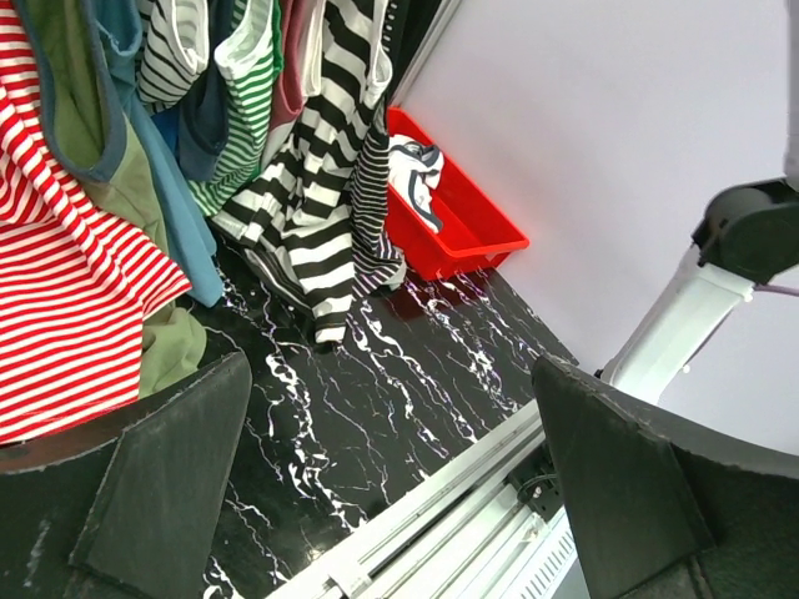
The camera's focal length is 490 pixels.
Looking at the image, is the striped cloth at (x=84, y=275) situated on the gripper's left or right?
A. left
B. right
A. left

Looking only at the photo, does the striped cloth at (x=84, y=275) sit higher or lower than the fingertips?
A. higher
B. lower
A. higher

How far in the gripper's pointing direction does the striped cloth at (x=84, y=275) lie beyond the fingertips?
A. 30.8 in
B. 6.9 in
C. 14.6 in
B. 6.9 in

